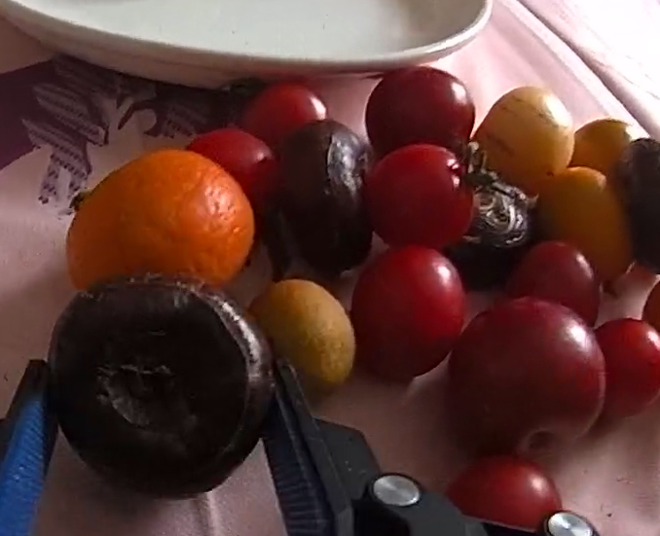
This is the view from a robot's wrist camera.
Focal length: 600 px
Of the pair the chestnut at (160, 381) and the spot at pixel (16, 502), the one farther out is the chestnut at (160, 381).
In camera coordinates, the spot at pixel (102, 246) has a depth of 12 cm.
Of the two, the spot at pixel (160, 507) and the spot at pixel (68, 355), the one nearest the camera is the spot at pixel (68, 355).
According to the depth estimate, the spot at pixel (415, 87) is 19 cm from the camera.
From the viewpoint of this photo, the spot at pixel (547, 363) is 13 cm away.
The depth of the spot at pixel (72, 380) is 10 cm.
